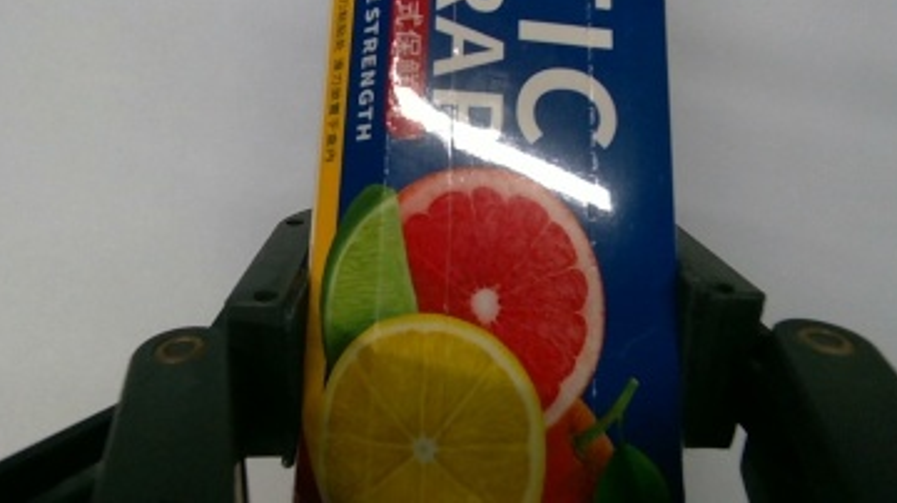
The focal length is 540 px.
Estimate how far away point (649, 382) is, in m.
0.070
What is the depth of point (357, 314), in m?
0.073
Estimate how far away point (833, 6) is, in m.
0.147
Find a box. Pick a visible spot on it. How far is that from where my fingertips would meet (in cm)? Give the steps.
Where the fingertips would meet: at (465, 235), depth ~ 11.2 cm
Box: at (504, 155), depth ~ 7.5 cm
Forward = object depth - fingertip depth = 7.5 - 11.2 = -3.7 cm
Right of the fingertips ~ 0.2 cm
Down from the fingertips ~ -1.3 cm
Total distance = sqrt(forward**2 + right**2 + down**2) = sqrt((-3.7)**2 + 0.2**2 + (-1.3)**2) = 3.9 cm
